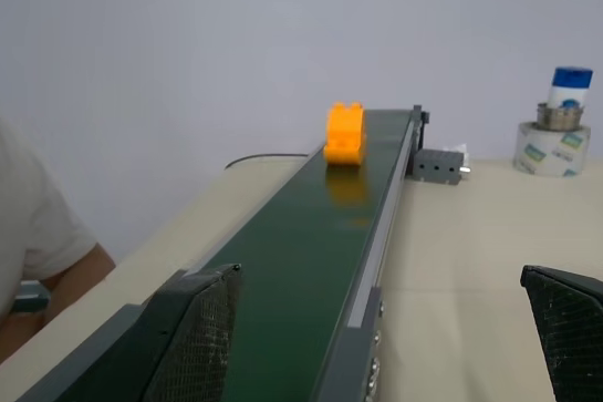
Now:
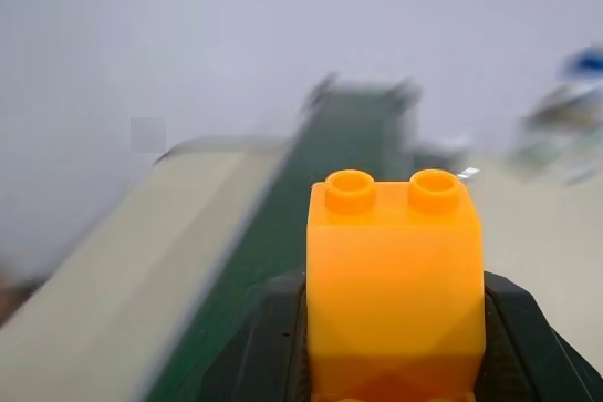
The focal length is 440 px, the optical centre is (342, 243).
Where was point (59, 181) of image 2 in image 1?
[136, 199]
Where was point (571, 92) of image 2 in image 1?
[550, 101]
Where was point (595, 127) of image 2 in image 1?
[574, 129]
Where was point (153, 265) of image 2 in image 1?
[220, 228]
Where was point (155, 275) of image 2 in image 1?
[221, 233]
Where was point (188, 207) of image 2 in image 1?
[245, 196]
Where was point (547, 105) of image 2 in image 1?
[537, 116]
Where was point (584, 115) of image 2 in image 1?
[563, 119]
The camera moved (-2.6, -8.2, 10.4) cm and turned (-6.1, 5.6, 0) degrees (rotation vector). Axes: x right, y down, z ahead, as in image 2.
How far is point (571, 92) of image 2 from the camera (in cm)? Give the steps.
In image 1: (550, 101)
Lens distortion: small
Without the rotation = (550, 101) rotated by (6.1, -5.6, 0) degrees = (507, 54)
Disparity in x = 507 − 571 = -64 px
Pixels from centre = 507 − 342 = 165 px
Depth = (focal length × move right − pixels from centre × move ahead) / disparity = (440 × (-2.6) − 165 × 10.4) / (-64) = (-1144 − 1716) / (-64) = -2860 / (-64) = 44.7 cm
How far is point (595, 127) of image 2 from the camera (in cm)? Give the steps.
In image 1: (574, 129)
Lens distortion: small
Without the rotation = (574, 129) rotated by (6.1, -5.6, 0) degrees = (528, 84)
Disparity in x = 528 − 595 = -67 px
Pixels from centre = 528 − 342 = 186 px
Depth = (focal length × move right − pixels from centre × move ahead) / disparity = (440 × (-2.6) − 186 × 10.4) / (-67) = (-1144 − 1934.4) / (-67) = -3078.4 / (-67) = 45.9 cm
